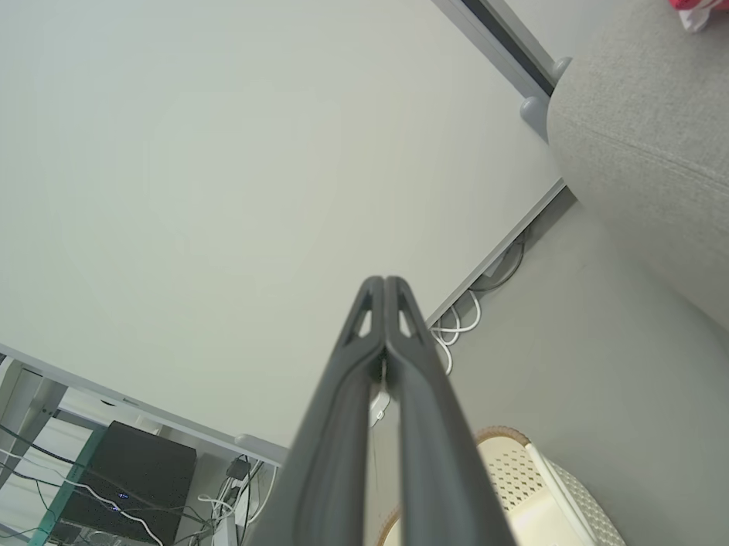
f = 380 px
**Please tell me the depth of point (483, 284) as seen from the camera. I need it in cm. Reply in plain English.**
The photo places point (483, 284) at a depth of 85.3 centimeters.

**what is distance between point (270, 253) and point (39, 73)
I need it in cm. Reply in plain English.**
Between point (270, 253) and point (39, 73), the distance is 42.3 centimeters.

**Any idea how far point (634, 349) is from point (483, 284), in cm? Reply in plain English.**
The Euclidean distance from point (634, 349) to point (483, 284) measures 37.2 centimeters.

**What's the depth to point (314, 207), in cm? Reply in plain English.**
The camera is separated from point (314, 207) by 67.6 centimeters.

**Give an estimate of the distance between point (492, 176) and point (667, 179). I need it in cm. Reply in plain English.**
Going straight from point (492, 176) to point (667, 179) covers 46.8 centimeters.

**What's the camera depth reading for point (492, 176), in cm? Reply in plain English.**
The distance between the camera and point (492, 176) comes out to 68.0 centimeters.

**Does point (270, 253) lie beyond 130 centimeters of the camera? Reply YES or NO.**
NO

**How far off is point (39, 73) from whoever took this picture, in cm? Reply in plain English.**
The camera sees point (39, 73) at a depth of 54.4 centimeters.

